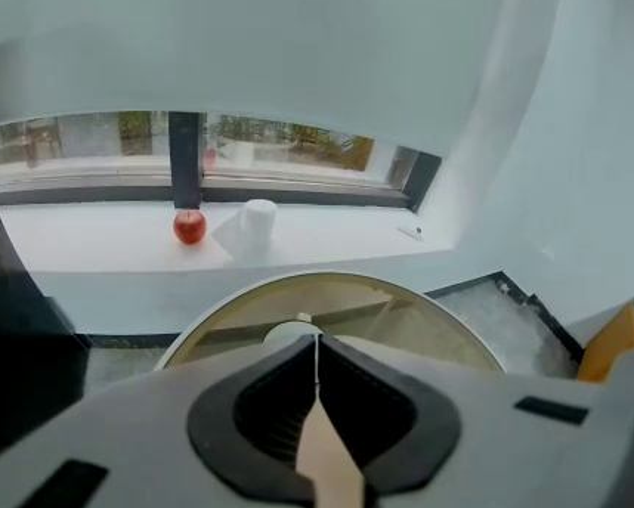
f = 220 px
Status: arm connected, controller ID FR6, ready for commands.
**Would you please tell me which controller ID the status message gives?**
The controller ID given is FR6.

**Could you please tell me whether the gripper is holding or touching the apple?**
No, the gripper is not holding or touching the apple, which is resting on the windowsill.

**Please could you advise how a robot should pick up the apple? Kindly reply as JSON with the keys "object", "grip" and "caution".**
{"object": "apple", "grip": "close gently around its sides", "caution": "avoid squeezing hard, as it may bruise or roll away"}

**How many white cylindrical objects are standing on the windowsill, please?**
Just one.

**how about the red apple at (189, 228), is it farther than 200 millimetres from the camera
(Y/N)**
Y

